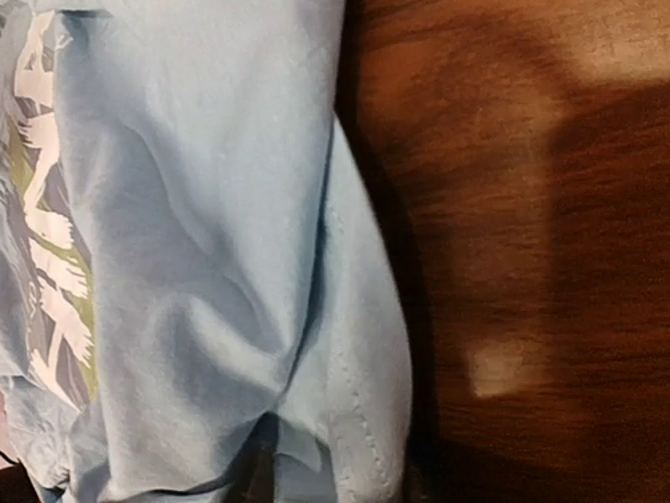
Is it the spot at column 593, row 103 or the spot at column 338, row 135 that's closer to the camera?
The spot at column 593, row 103
Does the camera see the spot at column 7, row 386 at a greater distance than the spot at column 214, row 464? Yes or no?
Yes
The spot at column 184, row 451 — depth?
97 mm
Quick one: depth of the spot at column 242, row 127?
93 mm
Determine the distance from the spot at column 214, row 464 to the spot at column 338, row 135.
81 mm
